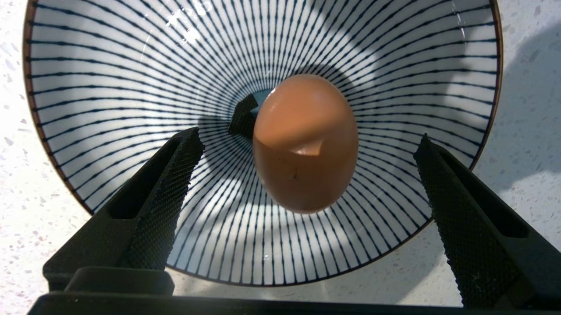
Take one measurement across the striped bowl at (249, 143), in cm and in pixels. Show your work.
Physical size: about 19.4 cm
Endpoints: (43, 143), (485, 143)
Apparent size = 485 - 43 = 442 px
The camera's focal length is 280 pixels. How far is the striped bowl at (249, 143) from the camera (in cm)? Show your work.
Depth = focal length * physical size / apparent size = 280 * 19.4 / 442 = 12.3 cm
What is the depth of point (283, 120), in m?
0.109
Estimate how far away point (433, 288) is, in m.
0.215
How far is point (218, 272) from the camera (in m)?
0.157
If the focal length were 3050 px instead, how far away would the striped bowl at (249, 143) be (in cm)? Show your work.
Depth = focal length * physical size / apparent size = 3050 * 19.4 / 442 = 133.9 cm
